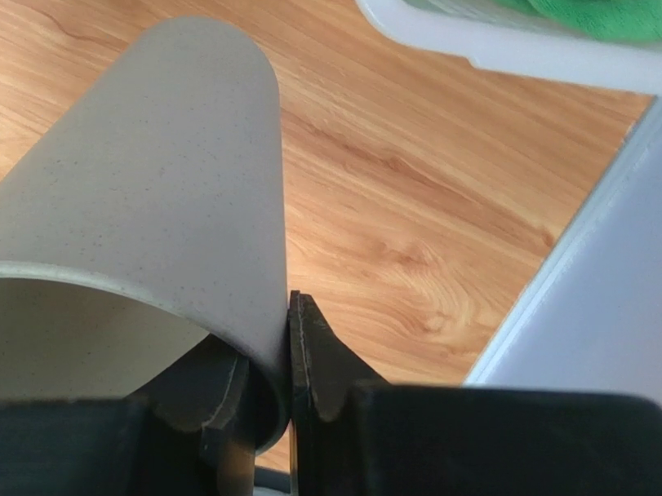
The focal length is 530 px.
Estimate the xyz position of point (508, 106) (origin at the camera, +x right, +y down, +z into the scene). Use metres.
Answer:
(0.113, -0.091, 0.350)

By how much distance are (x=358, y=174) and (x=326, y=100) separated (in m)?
0.053

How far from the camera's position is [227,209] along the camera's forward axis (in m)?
0.112

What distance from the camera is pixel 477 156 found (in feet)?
1.176

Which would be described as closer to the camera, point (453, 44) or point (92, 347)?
point (92, 347)

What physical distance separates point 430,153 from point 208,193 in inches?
10.20

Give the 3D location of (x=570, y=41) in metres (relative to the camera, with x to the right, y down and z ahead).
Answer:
(0.100, -0.087, 0.231)

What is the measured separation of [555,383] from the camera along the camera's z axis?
1.438ft

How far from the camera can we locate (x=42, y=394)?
13.2 centimetres

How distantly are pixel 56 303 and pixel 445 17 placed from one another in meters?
0.176

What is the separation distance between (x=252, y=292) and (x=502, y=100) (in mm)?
292

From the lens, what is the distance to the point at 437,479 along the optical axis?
0.104 ft

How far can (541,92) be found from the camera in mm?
352

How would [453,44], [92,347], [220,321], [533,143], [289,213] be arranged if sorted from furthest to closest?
[533,143] > [289,213] > [453,44] > [92,347] > [220,321]

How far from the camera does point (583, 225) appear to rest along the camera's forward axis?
1.379 ft

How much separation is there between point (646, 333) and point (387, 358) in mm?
184

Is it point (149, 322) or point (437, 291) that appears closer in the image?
point (149, 322)

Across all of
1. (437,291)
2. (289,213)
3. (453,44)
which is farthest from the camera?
(437,291)

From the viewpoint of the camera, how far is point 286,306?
12.1cm

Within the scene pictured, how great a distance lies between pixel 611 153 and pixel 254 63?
0.997 ft

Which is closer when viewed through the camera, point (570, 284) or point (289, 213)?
point (289, 213)

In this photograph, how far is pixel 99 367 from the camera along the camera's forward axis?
144 millimetres

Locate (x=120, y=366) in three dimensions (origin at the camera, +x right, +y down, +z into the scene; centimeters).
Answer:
(-6.1, 3.4, 14.7)
